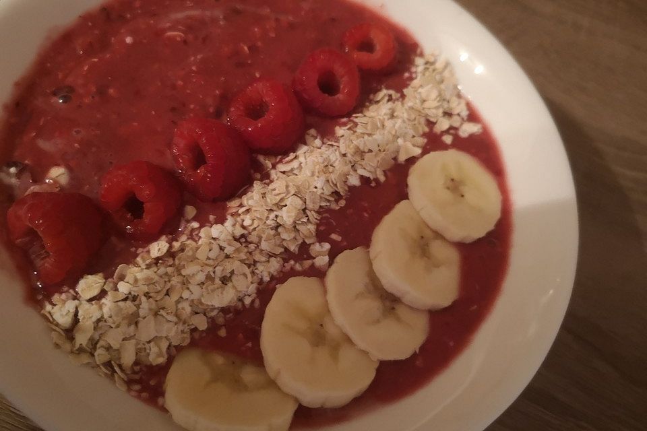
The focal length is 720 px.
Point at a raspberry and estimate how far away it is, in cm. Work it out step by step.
Location: (56, 232)
Edges: (9, 209), (96, 251)
Span in pixels = √((96 − 9)² + (251 − 209)²) = 97 px
Actual span ≈ 2.4 cm
Distance from the camera = focal length × actual span / span in pixels = 720 × 2.4 / 97 = 17.8 cm
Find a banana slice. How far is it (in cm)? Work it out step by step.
Location: (311, 348)
Edges: (277, 289), (346, 403)
Span in pixels = √((346 − 277)² + (403 − 289)²) = 133 px
Actual span ≈ 3.2 cm
Distance from the camera = focal length × actual span / span in pixels = 720 × 3.2 / 133 = 17.3 cm
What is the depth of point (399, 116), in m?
0.210
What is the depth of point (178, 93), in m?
0.209
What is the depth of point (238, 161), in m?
0.194
